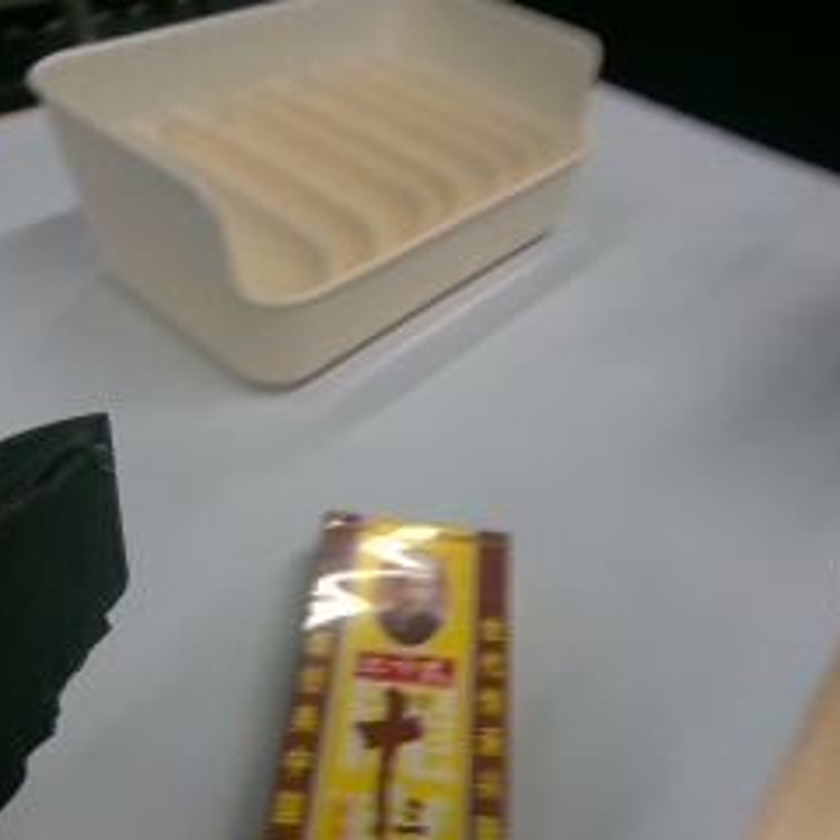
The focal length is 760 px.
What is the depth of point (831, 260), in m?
0.428
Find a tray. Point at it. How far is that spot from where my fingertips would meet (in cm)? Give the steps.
Where the fingertips would meet: pixel (481, 471), depth ≈ 11.4 cm
Tray: pixel (327, 159), depth ≈ 33.1 cm
Forward = object depth − fingertip depth = 33.1 − 11.4 = 21.7 cm
Right of the fingertips ≈ -4.9 cm
Down from the fingertips ≈ -12.2 cm
Distance = √(forward² + right² + down²) = √(21.7² + (-4.9)² + (-12.2)²) = 25.4 cm
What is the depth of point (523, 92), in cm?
40.1
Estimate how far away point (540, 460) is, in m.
0.298
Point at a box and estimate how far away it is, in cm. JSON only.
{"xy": [397, 698], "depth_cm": 20.0}
